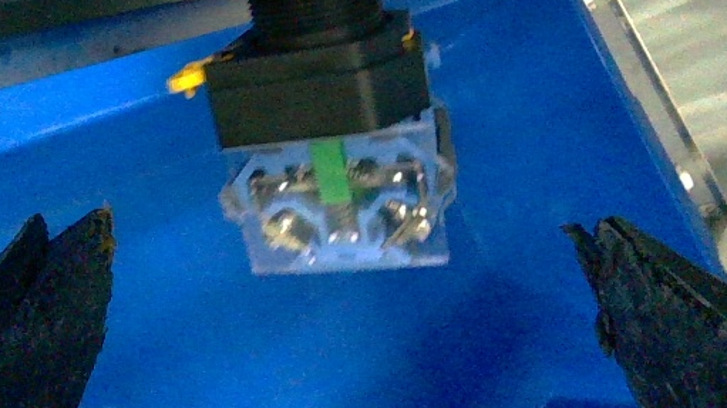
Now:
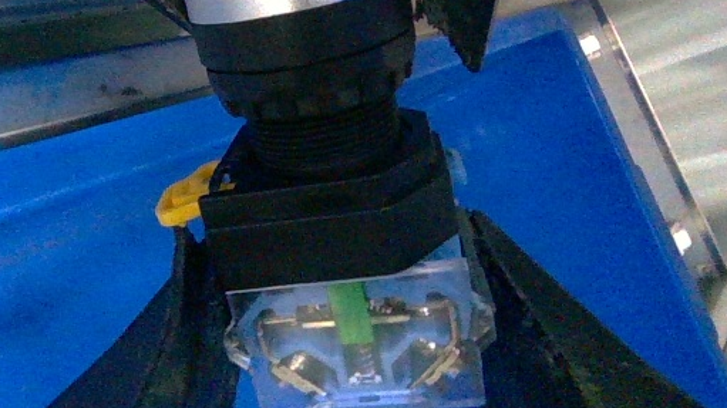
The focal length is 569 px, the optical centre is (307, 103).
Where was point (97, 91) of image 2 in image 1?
[111, 53]
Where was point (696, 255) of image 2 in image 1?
[699, 195]
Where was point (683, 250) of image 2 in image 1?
[687, 189]
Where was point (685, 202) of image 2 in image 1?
[686, 145]
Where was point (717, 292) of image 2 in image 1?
[721, 229]
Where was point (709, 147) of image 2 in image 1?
[707, 90]
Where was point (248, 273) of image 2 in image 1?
moved
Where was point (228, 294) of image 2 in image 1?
on the gripper
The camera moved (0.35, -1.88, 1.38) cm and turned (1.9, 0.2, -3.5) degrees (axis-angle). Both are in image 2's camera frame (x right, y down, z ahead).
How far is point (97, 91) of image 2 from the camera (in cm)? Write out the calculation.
Same point in image 1: (111, 53)
Lens distortion: small
Corrected for the turn = (111, 53) rotated by (-1.9, -0.2, 3.5) degrees = (112, 60)
Disparity in y = 60 - 91 = -31 px
Pixels from centre = 60 - 103 = -43 px
Depth = (focal length · move down - pixels from centre · move ahead) / disparity = (569 · (-1.88) - (-43) · 1.38) / (-31) = (-1069.72 - (-59.34)) / (-31) = -1010.38 / (-31) = 32.6 cm
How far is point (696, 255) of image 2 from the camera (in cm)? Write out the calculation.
Same point in image 1: (699, 195)
Lens distortion: small
Corrected for the turn = (699, 195) rotated by (-1.9, -0.2, 3.5) degrees = (692, 238)
Disparity in y = 238 - 255 = -17 px
Pixels from centre = 238 - 103 = 135 px
Depth = (focal length · move down - pixels from centre · move ahead) / disparity = (569 · (-1.88) - 135 · 1.38) / (-17) = (-1069.72 - 186.3) / (-17) = -1256.02 / (-17) = 73.9 cm
